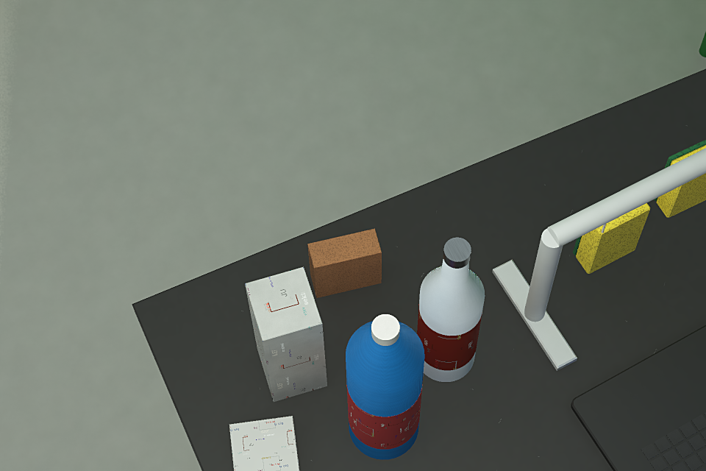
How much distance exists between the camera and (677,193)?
1.724m

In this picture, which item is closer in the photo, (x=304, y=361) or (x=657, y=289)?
(x=304, y=361)

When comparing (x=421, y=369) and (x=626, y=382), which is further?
(x=626, y=382)

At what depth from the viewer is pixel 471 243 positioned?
1887mm

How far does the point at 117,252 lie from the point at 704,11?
1.272 metres

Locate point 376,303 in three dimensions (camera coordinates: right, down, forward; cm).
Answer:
(3.0, 8.9, 184.9)

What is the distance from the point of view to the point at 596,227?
1.643 metres

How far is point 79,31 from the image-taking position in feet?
9.362

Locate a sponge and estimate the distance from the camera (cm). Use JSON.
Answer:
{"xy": [611, 241], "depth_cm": 174.4}

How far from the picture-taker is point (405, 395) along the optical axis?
1.570m

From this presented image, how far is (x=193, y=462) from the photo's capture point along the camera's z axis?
7.989 feet

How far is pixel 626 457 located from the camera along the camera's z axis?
1.736m

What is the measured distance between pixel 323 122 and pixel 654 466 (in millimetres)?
1212

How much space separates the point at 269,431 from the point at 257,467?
1.89 inches

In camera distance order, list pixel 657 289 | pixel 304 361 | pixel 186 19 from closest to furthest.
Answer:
pixel 304 361 < pixel 657 289 < pixel 186 19

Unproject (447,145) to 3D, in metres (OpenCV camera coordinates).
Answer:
(0.182, -0.174, 2.719)

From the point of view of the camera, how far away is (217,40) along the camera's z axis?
283.8cm

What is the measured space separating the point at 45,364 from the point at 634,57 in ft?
4.220

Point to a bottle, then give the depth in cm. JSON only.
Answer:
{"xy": [450, 314], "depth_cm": 162.3}
